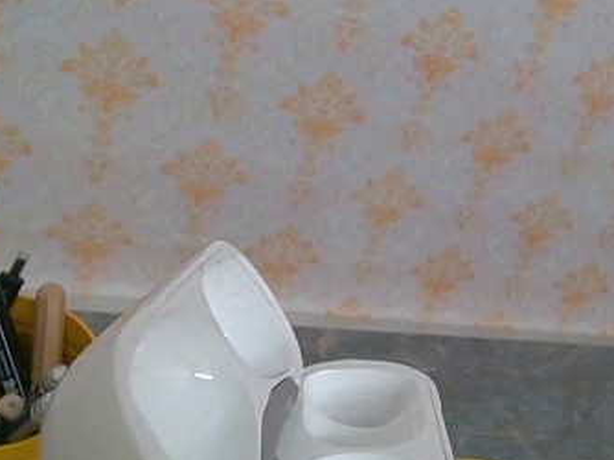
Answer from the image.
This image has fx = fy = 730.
When the spot at (50, 96) and the spot at (425, 414) are compared by distance to the camera, the closer is the spot at (425, 414).
The patterned wall at (504, 69) lies at roughly 521 mm from the camera.
The depth of the spot at (116, 256) is 542 mm.
